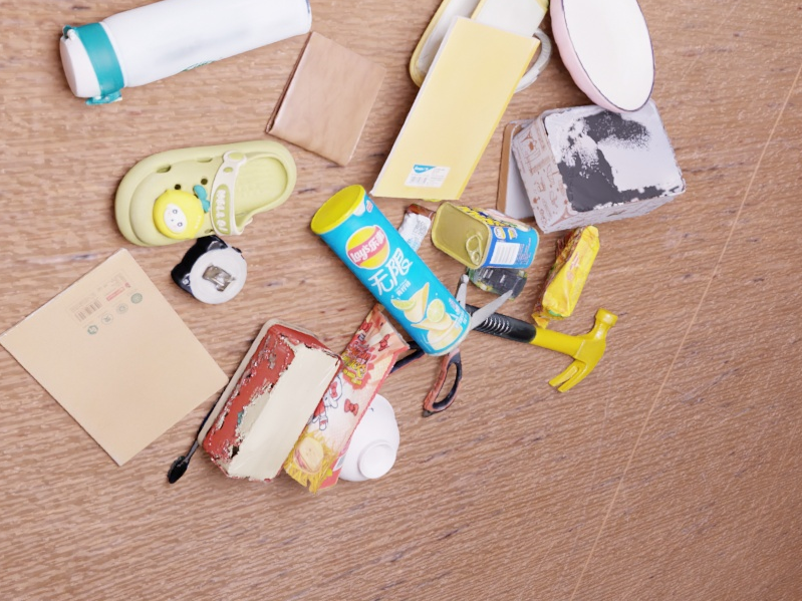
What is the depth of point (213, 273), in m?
0.940
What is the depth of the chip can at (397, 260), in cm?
102.7
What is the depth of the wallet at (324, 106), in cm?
96.4
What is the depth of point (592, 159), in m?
1.063
